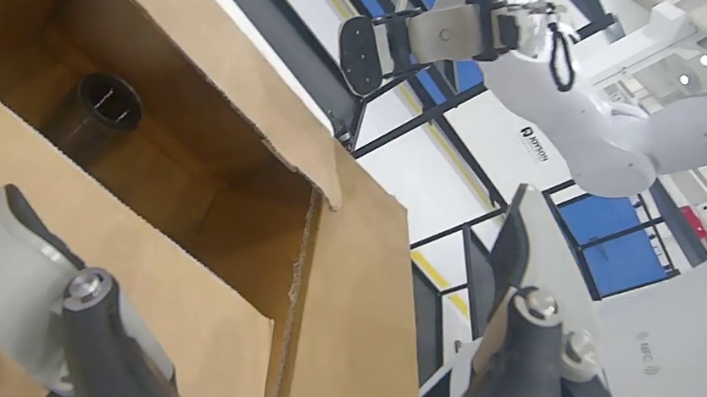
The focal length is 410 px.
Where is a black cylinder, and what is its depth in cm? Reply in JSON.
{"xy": [74, 128], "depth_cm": 30.0}
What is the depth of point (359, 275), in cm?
29.9
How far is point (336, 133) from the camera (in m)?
1.203
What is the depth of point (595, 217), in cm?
324.3
